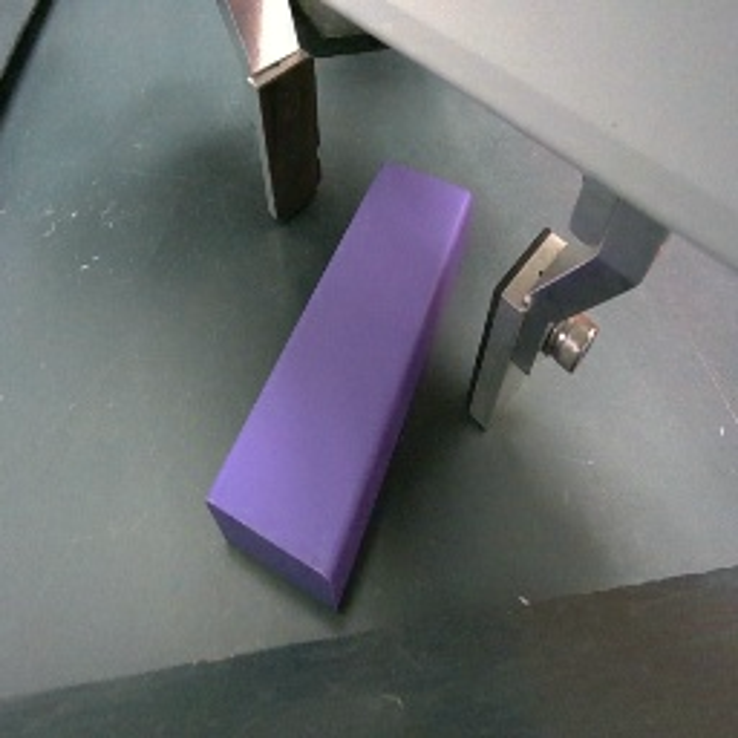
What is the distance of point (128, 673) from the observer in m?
0.10

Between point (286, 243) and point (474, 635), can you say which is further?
point (286, 243)

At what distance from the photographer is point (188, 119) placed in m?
0.20

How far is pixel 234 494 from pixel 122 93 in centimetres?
18.4

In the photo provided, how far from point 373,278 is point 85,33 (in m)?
0.22

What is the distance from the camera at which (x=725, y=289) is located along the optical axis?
0.15 metres

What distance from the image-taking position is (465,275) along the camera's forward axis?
15.5 cm

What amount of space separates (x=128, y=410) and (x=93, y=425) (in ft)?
0.03

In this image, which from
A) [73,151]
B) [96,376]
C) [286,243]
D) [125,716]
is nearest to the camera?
[125,716]

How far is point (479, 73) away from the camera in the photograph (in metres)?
0.07

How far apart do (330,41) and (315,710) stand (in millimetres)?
217

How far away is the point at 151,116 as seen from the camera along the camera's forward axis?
202 millimetres

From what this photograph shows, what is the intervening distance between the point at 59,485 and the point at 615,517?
0.15 meters

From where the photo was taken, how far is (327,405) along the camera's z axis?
108 millimetres

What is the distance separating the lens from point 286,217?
0.553 ft

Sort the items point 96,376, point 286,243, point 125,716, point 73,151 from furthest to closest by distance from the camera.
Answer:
point 73,151 → point 286,243 → point 96,376 → point 125,716

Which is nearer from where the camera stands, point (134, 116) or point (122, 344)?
point (122, 344)

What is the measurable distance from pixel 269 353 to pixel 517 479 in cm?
7.8

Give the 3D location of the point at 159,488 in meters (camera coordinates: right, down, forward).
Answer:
(-0.055, 0.025, 0.122)

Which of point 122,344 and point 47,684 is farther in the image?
point 122,344

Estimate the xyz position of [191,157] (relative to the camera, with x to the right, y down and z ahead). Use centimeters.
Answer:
(-7.1, -6.7, 18.8)

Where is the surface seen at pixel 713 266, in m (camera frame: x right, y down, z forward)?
(0.122, -0.027, 0.154)

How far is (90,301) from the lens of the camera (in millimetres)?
153
